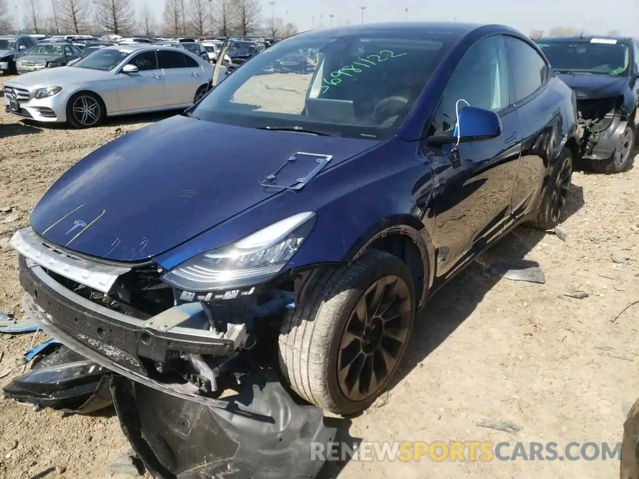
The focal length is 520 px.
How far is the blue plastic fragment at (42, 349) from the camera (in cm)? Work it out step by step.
Opposite edges: (23, 358), (56, 341)
Actual size ≈ 19.9 cm
Size in the image = √((56 − 23)² + (358 − 341)²) = 37 px
Depth = focal length × actual size ÷ size in the image = 520 × 19.9 ÷ 37 = 279.7 cm
